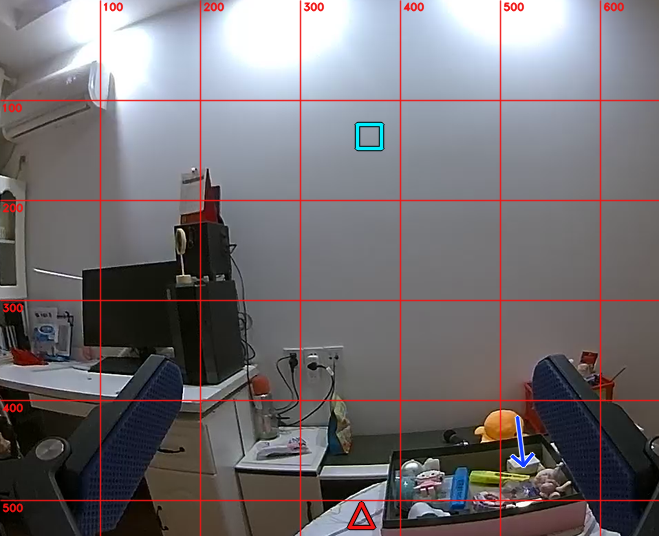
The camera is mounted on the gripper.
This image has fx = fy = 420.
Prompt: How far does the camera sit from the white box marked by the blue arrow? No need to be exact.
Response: around 2 ft

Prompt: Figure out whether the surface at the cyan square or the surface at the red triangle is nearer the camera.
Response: the surface at the red triangle

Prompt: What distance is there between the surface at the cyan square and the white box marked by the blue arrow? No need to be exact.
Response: around 5 ft

